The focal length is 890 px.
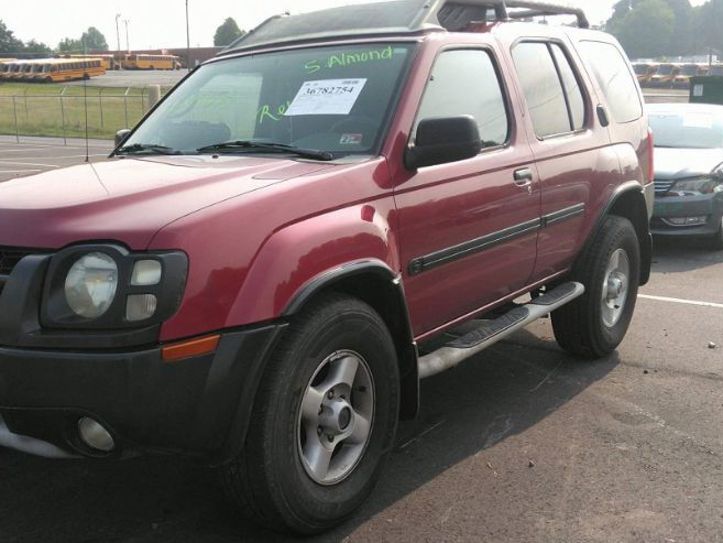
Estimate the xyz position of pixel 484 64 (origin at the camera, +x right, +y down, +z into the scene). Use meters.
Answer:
(0.62, -1.05, 4.68)

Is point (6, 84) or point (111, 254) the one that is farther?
point (6, 84)

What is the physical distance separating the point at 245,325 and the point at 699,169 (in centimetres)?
858

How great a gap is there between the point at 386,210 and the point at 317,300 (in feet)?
1.92

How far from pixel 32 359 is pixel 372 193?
4.98 ft

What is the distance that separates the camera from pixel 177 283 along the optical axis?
2820mm

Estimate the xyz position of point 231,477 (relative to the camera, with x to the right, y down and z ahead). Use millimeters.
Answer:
(-464, 737, 3139)

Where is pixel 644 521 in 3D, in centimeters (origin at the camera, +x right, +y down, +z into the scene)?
(113, 101, 366)

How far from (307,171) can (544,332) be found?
3.57 meters

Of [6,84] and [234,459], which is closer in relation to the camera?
[234,459]

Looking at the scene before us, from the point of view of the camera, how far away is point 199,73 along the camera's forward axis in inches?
194

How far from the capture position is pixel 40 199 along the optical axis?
3.19 m

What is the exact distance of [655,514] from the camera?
3.73m

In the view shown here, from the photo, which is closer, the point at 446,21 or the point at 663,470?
the point at 663,470

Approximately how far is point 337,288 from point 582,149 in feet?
8.18

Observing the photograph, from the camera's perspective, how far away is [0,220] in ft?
9.98

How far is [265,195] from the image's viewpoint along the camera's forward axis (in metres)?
3.19

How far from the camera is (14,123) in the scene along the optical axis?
36.0 meters

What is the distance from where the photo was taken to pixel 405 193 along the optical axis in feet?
12.6

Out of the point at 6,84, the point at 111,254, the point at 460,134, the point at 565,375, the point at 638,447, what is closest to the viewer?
the point at 111,254

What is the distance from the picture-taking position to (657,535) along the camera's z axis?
3.55 m

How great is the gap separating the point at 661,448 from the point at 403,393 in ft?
4.69

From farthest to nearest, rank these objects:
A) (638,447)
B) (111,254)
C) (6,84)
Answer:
(6,84) > (638,447) > (111,254)
